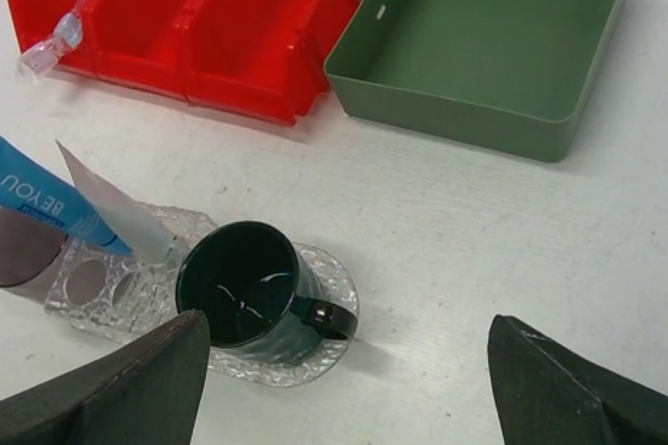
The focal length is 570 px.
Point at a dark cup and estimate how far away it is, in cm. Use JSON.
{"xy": [246, 277], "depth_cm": 43.7}
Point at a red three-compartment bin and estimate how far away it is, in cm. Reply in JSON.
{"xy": [213, 10], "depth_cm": 51.7}
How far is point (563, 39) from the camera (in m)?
0.481
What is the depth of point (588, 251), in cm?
40.9
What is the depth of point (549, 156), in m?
0.433
